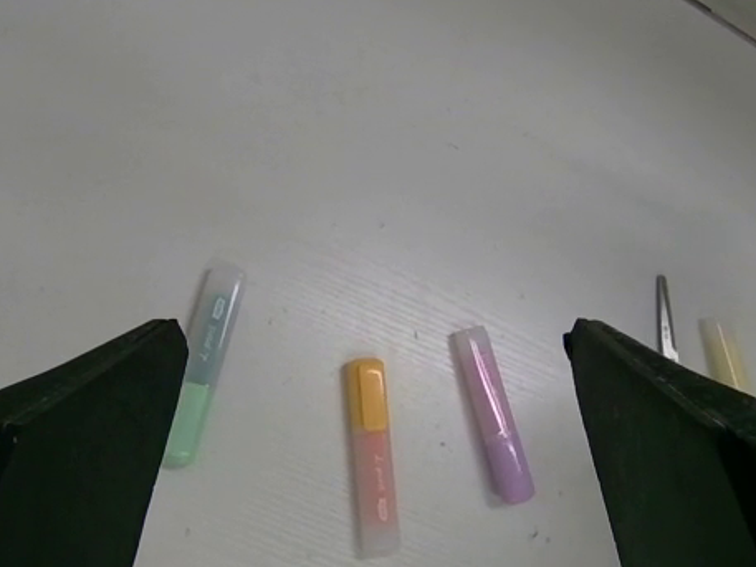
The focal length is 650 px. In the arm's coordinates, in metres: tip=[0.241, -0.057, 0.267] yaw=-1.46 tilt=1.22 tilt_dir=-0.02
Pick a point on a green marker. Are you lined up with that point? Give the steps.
Green marker: pixel (222, 290)
Going straight down, the gripper lands at: (246, 418)
Gap right in the image ≈ -0.020 m
Gap up in the image ≈ 0.076 m
Image right, in the arm's axes = (cos(yaw), sin(yaw)) = (cos(-1.46), sin(-1.46)) = (0.111, -0.994)
Image up, in the arm's axes = (-sin(yaw), cos(yaw)) = (0.994, 0.111)
Move = gap right × image right + gap up × image up = -0.020 × (0.111, -0.994) + 0.076 × (0.994, 0.111) = (0.073, 0.028) m
Goal = tip + move = (0.241, -0.057) + (0.073, 0.028) = (0.314, -0.029) m
Length of the move = √(0.073² + 0.028²) = 0.078 m
Lined up (within 0.02 m)? 0.078 ≥ 0.02, so no
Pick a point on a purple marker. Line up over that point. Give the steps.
Purple marker: pixel (513, 483)
Going straight down, the gripper lands at: (246, 418)
Gap right in the image ≈ 0.170 m
Gap up in the image ≈ -0.040 m
Image right, in the arm's axes = (cos(yaw), sin(yaw)) = (cos(-1.46), sin(-1.46)) = (0.111, -0.994)
Image up, in the arm's axes = (-sin(yaw), cos(yaw)) = (0.994, 0.111)
Move = gap right × image right + gap up × image up = 0.170 × (0.111, -0.994) + (-0.040) × (0.994, 0.111) = (-0.021, -0.173) m
Goal = tip + move = (0.241, -0.057) + (-0.021, -0.173) = (0.220, -0.230) m
Length of the move = √((-0.021)² + (-0.173)²) = 0.174 m
Lined up before the move (within 0.02 m)? 0.174 ≥ 0.02, so no
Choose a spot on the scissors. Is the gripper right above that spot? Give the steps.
Scissors: pixel (664, 328)
Going straight down, the gripper lands at: (246, 418)
Gap right in the image ≈ 0.317 m
Gap up in the image ≈ 0.073 m
Image right, in the arm's axes = (cos(yaw), sin(yaw)) = (cos(-1.46), sin(-1.46)) = (0.111, -0.994)
Image up, in the arm's axes = (-sin(yaw), cos(yaw)) = (0.994, 0.111)
Move = gap right × image right + gap up × image up = 0.317 × (0.111, -0.994) + 0.073 × (0.994, 0.111) = (0.108, -0.307) m
Goal = tip + move = (0.241, -0.057) + (0.108, -0.307) = (0.349, -0.364) m
Length of the move = √(0.108² + (-0.307)²) = 0.325 m
Lined up (within 0.02 m)? 0.325 ≥ 0.02, so no
